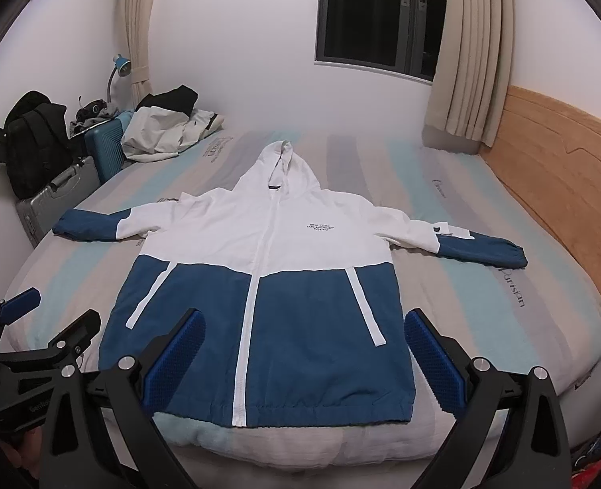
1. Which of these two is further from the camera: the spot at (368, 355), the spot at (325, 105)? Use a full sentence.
Comparing how far the spot at (368, 355) and the spot at (325, 105) are from the camera, the farther is the spot at (325, 105).
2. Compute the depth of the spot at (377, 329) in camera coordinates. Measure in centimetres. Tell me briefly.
The spot at (377, 329) sits 36.7 cm from the camera.
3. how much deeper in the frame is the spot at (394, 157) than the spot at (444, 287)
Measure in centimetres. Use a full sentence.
How much farther the spot at (394, 157) is than the spot at (444, 287) from the camera: 59.0 cm.
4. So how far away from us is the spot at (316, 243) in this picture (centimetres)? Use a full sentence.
The spot at (316, 243) lies at roughly 53.4 cm from the camera.
